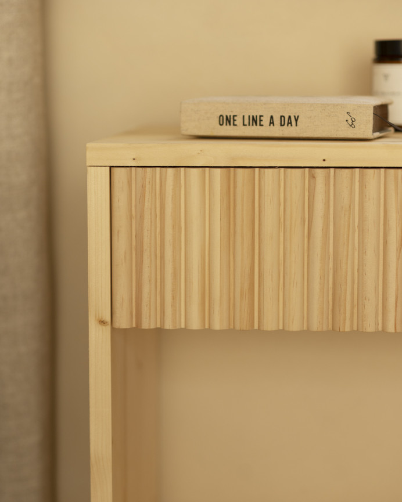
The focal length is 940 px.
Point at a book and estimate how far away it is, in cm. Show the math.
Location: (287, 116)
Edges: (180, 116), (386, 116)
Size in the image = 386 - 180 = 206 px
Real size ≈ 16.2 cm
Distance from the camera = focal length · real size / size in the image = 940 · 16.2 / 206 = 73.9 cm
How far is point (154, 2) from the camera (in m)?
0.941
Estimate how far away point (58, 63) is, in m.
0.958
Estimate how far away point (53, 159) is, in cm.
97.5
